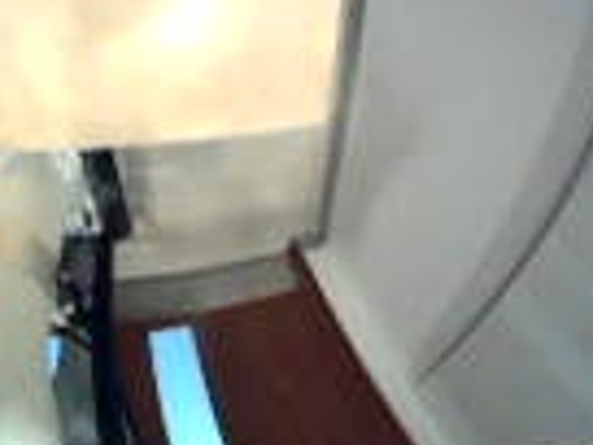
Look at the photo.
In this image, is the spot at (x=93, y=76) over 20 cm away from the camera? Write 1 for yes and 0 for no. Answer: 1
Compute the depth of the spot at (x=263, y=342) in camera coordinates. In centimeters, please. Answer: 143.2 cm.
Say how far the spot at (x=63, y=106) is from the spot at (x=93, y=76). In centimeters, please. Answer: 4.5 cm.
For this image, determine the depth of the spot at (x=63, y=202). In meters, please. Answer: 0.370 m.
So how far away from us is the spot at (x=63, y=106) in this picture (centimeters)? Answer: 25.8 cm.
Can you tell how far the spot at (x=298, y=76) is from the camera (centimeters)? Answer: 32.1 cm.
